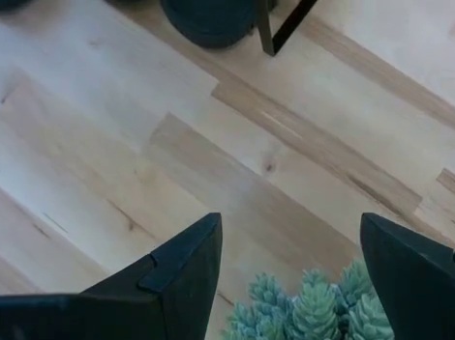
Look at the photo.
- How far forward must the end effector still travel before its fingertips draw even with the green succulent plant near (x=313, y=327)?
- 0.010 meters
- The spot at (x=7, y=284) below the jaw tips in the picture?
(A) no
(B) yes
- (B) yes
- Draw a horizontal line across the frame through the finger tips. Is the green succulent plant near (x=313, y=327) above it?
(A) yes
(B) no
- (B) no
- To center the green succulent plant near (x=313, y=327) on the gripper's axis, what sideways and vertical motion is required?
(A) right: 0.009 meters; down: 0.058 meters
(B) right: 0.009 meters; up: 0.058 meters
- (A) right: 0.009 meters; down: 0.058 meters
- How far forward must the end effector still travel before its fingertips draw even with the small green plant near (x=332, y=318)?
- 0.013 meters
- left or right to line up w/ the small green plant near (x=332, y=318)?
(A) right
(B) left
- (A) right
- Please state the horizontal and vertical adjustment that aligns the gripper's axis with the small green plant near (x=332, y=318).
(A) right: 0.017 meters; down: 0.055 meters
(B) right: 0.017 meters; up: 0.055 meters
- (A) right: 0.017 meters; down: 0.055 meters
